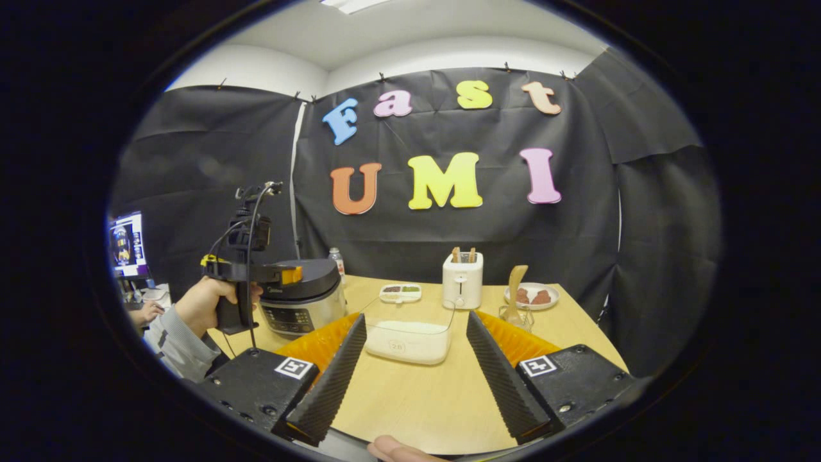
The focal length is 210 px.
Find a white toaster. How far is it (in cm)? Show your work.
Position in the image: (460, 273)
Endpoints: (442, 281), (482, 281)
Span in pixels = 482 - 442 = 40 px
Physical span: about 12.5 cm
Depth = focal length * physical span / span in pixels = 210 * 12.5 / 40 = 65.6 cm
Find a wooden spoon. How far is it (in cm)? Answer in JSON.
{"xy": [511, 316], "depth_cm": 37.6}
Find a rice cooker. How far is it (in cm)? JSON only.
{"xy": [303, 305], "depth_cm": 39.4}
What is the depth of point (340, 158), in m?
1.09
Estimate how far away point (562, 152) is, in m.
0.74
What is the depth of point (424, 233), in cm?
98.7
